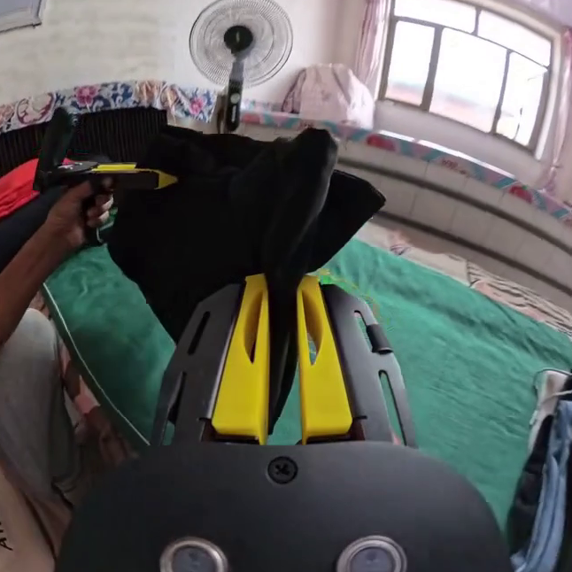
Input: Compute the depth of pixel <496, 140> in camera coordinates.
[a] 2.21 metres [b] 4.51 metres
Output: [a] 2.21 metres
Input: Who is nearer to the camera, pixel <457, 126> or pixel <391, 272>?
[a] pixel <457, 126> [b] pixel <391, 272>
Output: [b] pixel <391, 272>
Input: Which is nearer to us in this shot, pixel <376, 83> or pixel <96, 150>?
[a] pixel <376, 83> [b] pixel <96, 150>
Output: [b] pixel <96, 150>
